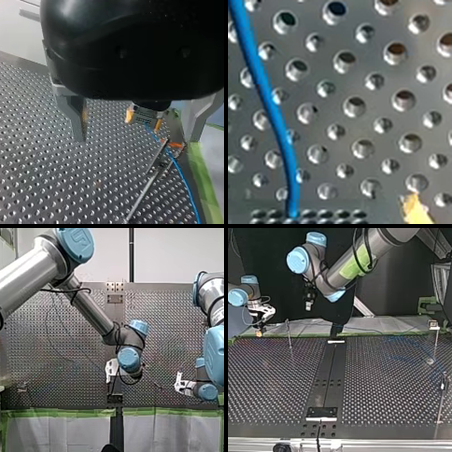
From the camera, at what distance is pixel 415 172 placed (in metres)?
0.235

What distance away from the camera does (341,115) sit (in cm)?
22.7

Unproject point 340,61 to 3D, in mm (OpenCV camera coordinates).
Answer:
(0, -20, 220)

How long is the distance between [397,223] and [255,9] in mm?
123

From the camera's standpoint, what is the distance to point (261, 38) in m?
0.216

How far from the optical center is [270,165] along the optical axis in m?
0.242

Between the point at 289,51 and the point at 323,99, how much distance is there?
0.081 feet

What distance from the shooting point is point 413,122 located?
0.225 meters

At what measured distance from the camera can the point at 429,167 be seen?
23.3 centimetres

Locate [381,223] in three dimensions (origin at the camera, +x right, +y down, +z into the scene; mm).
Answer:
(9, 24, 116)

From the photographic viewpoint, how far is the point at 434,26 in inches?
8.14

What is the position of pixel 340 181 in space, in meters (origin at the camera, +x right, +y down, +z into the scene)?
(0.000, 0.031, 0.242)

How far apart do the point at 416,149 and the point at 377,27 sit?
0.183 feet

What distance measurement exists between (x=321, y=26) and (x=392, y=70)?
0.033m

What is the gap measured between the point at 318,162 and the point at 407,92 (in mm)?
50

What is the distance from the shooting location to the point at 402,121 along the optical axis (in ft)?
0.739

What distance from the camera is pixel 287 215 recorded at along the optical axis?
4.62 inches
